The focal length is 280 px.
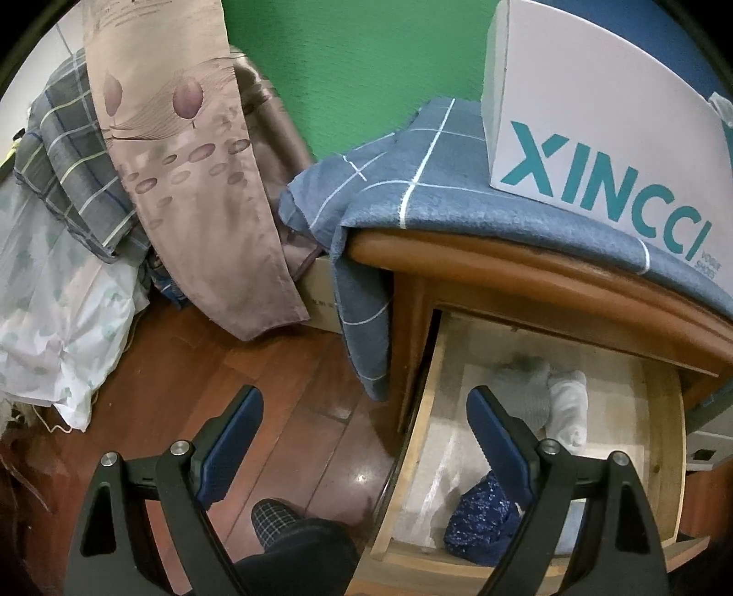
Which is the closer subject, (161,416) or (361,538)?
(361,538)

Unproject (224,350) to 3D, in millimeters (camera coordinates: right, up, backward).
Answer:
(-370, -104, -672)

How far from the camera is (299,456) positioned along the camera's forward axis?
1.663 ft

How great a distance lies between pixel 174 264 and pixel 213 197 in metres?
0.15

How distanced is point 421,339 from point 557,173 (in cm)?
17.4

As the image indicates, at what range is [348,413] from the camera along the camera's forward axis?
56.1 centimetres

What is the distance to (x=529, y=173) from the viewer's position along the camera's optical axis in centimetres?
12.3

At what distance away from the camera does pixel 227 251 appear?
1.600 ft

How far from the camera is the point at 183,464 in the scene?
6.0 centimetres

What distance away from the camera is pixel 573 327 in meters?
0.17

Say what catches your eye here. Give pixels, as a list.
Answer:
- wooden drawer [666, 440]

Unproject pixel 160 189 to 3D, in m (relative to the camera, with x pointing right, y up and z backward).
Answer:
(-0.370, 0.219, -0.373)

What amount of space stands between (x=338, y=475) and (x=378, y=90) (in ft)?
2.42

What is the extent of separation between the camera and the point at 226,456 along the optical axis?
0.07 metres

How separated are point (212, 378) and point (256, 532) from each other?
391 mm

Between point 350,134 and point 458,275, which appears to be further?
point 350,134

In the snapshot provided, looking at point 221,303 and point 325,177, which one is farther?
point 221,303

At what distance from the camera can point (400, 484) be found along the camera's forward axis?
0.617 feet
